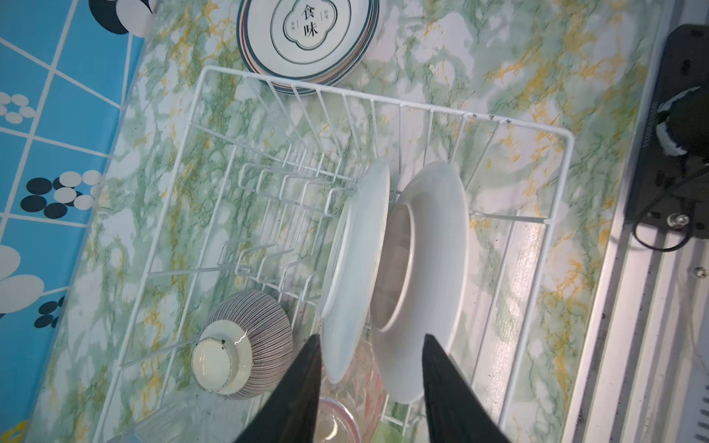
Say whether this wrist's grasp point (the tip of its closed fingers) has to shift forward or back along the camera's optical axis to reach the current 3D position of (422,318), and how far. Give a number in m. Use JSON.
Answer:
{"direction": "forward", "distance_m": 0.054}

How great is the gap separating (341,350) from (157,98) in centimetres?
48.4

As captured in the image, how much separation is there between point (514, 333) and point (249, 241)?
1.135ft

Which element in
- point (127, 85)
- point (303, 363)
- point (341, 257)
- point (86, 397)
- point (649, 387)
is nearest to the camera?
point (303, 363)

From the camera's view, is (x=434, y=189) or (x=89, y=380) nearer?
(x=434, y=189)

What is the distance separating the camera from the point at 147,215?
387mm

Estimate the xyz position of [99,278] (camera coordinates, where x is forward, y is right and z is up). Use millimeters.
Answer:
(395, -432, -109)

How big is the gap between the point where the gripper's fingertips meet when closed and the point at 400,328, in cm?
8.1

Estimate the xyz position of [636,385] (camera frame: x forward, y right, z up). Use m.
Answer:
(0.247, 0.263, -0.169)

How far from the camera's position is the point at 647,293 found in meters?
0.252

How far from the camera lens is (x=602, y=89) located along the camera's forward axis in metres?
0.275

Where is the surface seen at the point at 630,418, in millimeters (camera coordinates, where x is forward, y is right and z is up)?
(245, 256, -198)

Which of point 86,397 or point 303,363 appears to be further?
point 86,397

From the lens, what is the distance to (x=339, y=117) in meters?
0.337

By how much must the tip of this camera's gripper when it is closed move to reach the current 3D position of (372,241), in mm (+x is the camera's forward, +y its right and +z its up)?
(54, 3, 31)

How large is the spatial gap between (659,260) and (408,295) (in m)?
0.283

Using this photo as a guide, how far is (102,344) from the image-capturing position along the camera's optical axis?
38.2cm

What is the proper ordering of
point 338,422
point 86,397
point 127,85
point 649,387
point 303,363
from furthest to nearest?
point 127,85 → point 86,397 → point 649,387 → point 338,422 → point 303,363

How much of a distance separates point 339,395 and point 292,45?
38.2cm

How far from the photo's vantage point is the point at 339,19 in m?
0.328

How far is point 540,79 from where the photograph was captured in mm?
290

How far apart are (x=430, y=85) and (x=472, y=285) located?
23.4 centimetres

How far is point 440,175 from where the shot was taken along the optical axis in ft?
0.591

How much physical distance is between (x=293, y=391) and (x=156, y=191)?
456 mm

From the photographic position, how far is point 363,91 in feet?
1.092

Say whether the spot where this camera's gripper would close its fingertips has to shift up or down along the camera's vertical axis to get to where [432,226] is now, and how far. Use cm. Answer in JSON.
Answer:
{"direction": "up", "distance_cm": 3.8}

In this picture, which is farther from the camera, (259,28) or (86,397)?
(86,397)
